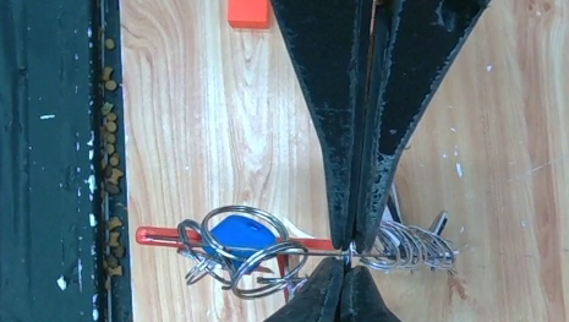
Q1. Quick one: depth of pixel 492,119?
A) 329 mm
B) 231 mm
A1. A)

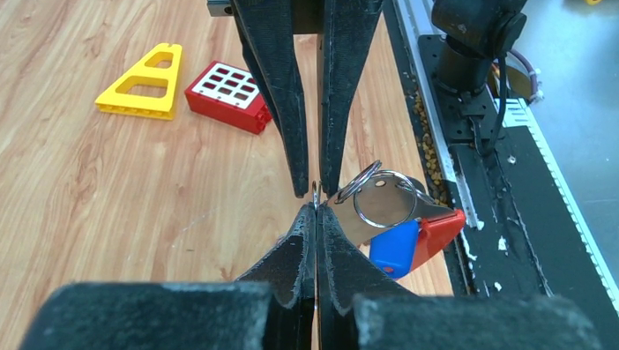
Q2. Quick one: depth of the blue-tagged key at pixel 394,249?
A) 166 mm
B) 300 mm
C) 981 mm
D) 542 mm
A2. A)

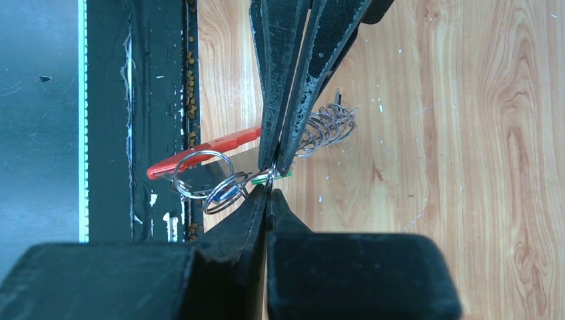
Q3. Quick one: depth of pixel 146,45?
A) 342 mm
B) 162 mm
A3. A)

